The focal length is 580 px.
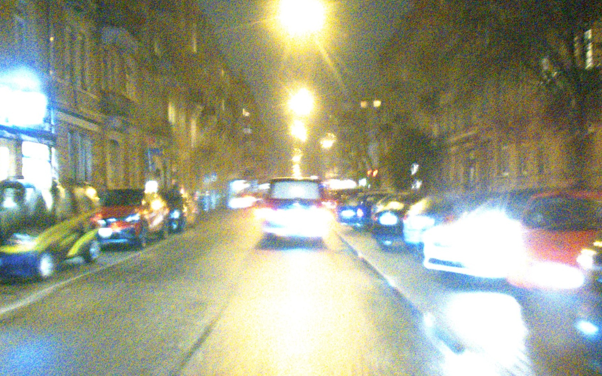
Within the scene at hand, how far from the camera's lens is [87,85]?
2251cm

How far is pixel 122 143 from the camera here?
26789 mm

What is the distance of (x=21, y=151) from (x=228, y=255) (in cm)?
740

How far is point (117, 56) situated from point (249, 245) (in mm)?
14158

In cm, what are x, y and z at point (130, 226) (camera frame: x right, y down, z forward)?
(-433, 94, 1481)

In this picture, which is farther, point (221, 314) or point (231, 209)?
point (231, 209)

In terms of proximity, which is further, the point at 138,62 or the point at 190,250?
the point at 138,62

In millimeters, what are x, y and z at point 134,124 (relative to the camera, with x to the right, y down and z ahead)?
(-7671, -2810, 26753)

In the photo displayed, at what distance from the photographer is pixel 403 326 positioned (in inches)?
267

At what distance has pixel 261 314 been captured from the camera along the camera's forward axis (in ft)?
24.0

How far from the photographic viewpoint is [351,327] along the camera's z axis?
21.9ft

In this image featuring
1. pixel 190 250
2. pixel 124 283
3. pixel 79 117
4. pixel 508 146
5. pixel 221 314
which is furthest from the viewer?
pixel 508 146

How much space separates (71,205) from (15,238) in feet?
6.01

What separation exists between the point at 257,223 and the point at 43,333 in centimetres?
1048

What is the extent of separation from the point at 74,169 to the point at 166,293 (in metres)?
14.6

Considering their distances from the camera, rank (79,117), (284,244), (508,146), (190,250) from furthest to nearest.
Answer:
(508,146), (79,117), (284,244), (190,250)

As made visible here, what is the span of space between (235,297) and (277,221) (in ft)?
26.8

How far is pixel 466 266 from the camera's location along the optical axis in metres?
9.40

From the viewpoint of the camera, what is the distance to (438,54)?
15.9m

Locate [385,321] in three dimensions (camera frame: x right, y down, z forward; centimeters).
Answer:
(103, 155, 702)

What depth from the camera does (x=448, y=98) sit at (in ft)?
147

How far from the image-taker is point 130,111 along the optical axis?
26066mm

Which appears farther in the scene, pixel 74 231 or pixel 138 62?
pixel 138 62
